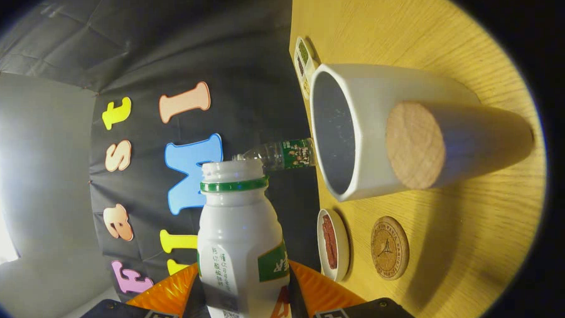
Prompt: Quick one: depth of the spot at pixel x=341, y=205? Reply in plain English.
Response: The camera sees the spot at pixel x=341, y=205 at a depth of 37.7 centimeters.

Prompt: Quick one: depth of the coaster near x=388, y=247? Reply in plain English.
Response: The camera sees the coaster near x=388, y=247 at a depth of 18.7 centimeters.

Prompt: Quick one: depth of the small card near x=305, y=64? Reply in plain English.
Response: The camera sees the small card near x=305, y=64 at a depth of 47.0 centimeters.

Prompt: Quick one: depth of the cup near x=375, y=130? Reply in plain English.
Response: The camera sees the cup near x=375, y=130 at a depth of 8.0 centimeters.

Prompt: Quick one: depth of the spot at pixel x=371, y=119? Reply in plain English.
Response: The camera sees the spot at pixel x=371, y=119 at a depth of 8.0 centimeters.

